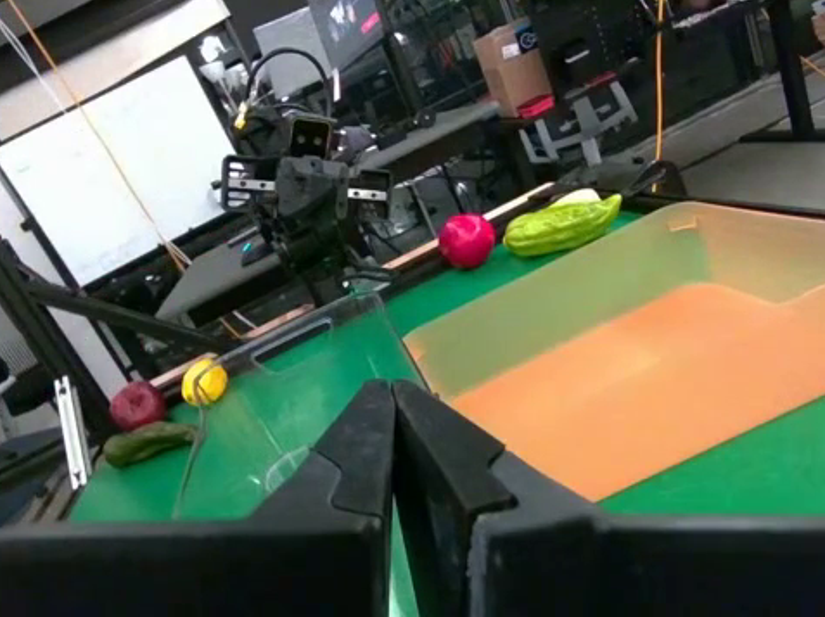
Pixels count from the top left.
If someone meant to list the red fruit at (466, 239) and the cucumber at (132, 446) from left to right but mistakenly went right to left, which would they name first, the cucumber or the red fruit at (466, 239)?
1: the red fruit 2: the cucumber
Answer:
1
If the cucumber and the red fruit at (466, 239) traded places, would the red fruit at (466, 239) end up to the right or left of the cucumber?
1: left 2: right
Answer:
1
